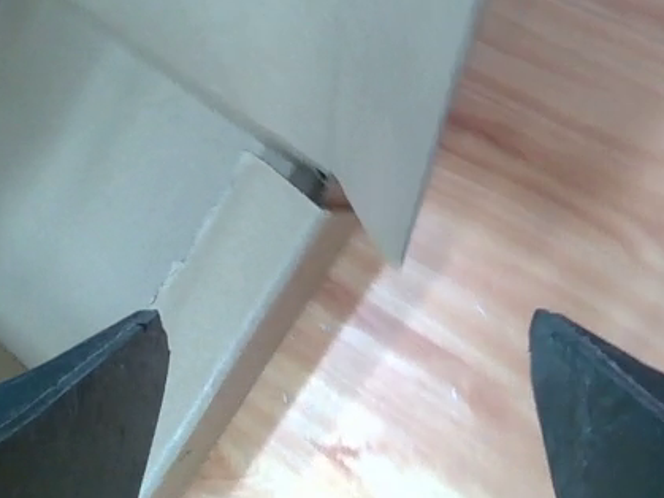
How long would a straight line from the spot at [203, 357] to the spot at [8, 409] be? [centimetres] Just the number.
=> 20
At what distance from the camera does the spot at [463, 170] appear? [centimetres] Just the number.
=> 30
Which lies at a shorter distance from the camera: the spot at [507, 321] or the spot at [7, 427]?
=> spot at [7, 427]
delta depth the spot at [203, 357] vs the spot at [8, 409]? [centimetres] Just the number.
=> 20
